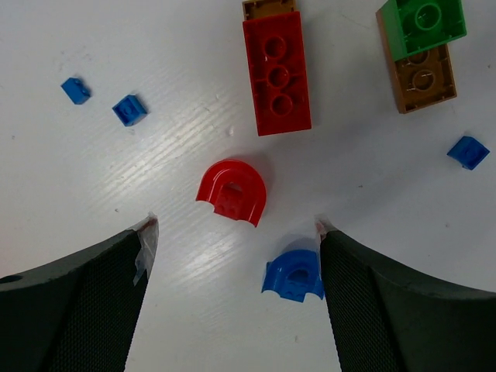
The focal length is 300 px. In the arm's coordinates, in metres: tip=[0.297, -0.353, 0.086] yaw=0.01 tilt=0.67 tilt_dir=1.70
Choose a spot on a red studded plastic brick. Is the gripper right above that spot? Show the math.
Red studded plastic brick: pixel (273, 38)
Going straight down, the gripper lands at: (247, 195)
Gap right in the picture ≈ 0.015 m
Gap up in the picture ≈ 0.095 m
Picture right, in the arm's axes = (cos(yaw), sin(yaw)) = (cos(0.01), sin(0.01)) = (1.000, 0.010)
Picture up, in the arm's axes = (-sin(yaw), cos(yaw)) = (-0.010, 1.000)
Move = gap right × picture right + gap up × picture up = 0.015 × (1.000, 0.010) + 0.095 × (-0.010, 1.000) = (0.014, 0.095) m
Target = tip + move = (0.297, -0.353) + (0.014, 0.095) = (0.311, -0.258) m
Length of the move = √(0.014² + 0.095²) = 0.096 m
Lined up (within 0.02 m)? 0.096 ≥ 0.02, so no
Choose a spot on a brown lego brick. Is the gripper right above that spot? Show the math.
Brown lego brick: pixel (422, 80)
Going straight down, the gripper lands at: (247, 195)
Gap right in the picture ≈ 0.108 m
Gap up in the picture ≈ 0.076 m
Picture right, in the arm's axes = (cos(yaw), sin(yaw)) = (cos(0.01), sin(0.01)) = (1.000, 0.010)
Picture up, in the arm's axes = (-sin(yaw), cos(yaw)) = (-0.010, 1.000)
Move = gap right × picture right + gap up × picture up = 0.108 × (1.000, 0.010) + 0.076 × (-0.010, 1.000) = (0.107, 0.077) m
Target = tip + move = (0.297, -0.353) + (0.107, 0.077) = (0.404, -0.276) m
Length of the move = √(0.107² + 0.077²) = 0.132 m
Lined up (within 0.02 m)? 0.132 ≥ 0.02, so no
